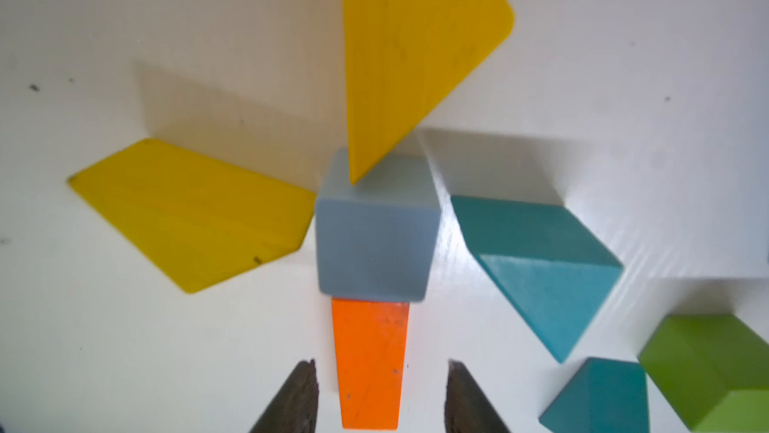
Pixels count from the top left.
Q1. In the left-right direction, how far is the orange matte bar near [370, 359] from the fingers, in centimetres?
A1. Roughly 0.5 cm to the left.

Q2. Gripper vs the pale-blue cube near [374, 242] in the camera picture: move up or move down to point straight at it?
A2. Move up in the image.

Q3. What is the projected distance from the fingertips to the orange matte bar near [370, 359] along the approach direction, in centimetres?
A3. 2.0 cm ahead.

Q4. Distance of the pale-blue cube near [374, 242] from the lens, in centimetres?
A4. About 7.2 cm.

